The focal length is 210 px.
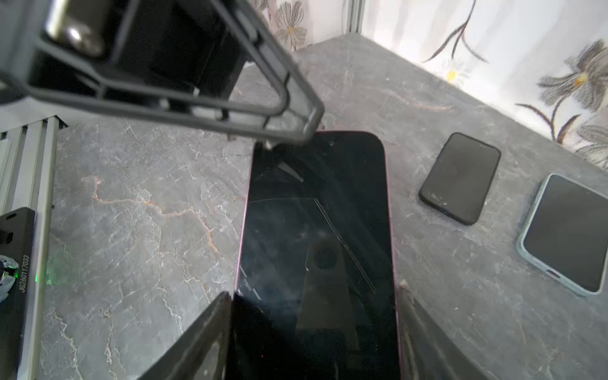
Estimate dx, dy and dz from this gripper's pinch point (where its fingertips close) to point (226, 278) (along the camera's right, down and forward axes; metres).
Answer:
(-0.097, 0.052, 0.150)

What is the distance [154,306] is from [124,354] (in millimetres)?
41

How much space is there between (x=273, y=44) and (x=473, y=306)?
0.29m

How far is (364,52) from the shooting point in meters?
0.54

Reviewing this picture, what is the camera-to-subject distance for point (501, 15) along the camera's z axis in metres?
0.38

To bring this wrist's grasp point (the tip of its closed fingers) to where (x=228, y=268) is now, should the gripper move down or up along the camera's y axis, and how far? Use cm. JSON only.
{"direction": "down", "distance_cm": 4.4}

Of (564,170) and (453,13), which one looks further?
(453,13)

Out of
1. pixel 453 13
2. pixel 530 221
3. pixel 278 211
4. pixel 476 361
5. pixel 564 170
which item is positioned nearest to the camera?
pixel 278 211

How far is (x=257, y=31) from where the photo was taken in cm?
7.5

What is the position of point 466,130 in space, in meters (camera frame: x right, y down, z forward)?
(0.269, -0.085, 0.374)

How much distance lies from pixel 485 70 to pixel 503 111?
3.33 inches

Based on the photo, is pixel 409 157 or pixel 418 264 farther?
pixel 409 157

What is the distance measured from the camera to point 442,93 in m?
0.43

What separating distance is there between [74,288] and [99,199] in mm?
118

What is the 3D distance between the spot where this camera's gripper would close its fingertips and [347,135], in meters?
0.08

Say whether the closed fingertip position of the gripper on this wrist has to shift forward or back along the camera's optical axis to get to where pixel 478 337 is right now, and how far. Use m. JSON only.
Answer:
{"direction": "forward", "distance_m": 0.115}

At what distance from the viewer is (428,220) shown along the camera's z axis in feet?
0.92

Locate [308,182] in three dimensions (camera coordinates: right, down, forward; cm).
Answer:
(-0.1, 0.0, 10.0)

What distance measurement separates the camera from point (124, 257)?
26.0 cm

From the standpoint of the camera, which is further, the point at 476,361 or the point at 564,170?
the point at 564,170

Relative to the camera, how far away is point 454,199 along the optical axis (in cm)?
28.7

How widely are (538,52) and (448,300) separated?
422 millimetres

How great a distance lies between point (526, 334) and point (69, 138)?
0.70 metres

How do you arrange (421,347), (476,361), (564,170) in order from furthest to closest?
1. (564,170)
2. (476,361)
3. (421,347)

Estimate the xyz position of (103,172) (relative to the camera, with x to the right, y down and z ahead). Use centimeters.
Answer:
(-32.8, -1.5, 33.7)

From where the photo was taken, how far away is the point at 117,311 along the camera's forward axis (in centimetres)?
22.9

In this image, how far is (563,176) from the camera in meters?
0.32
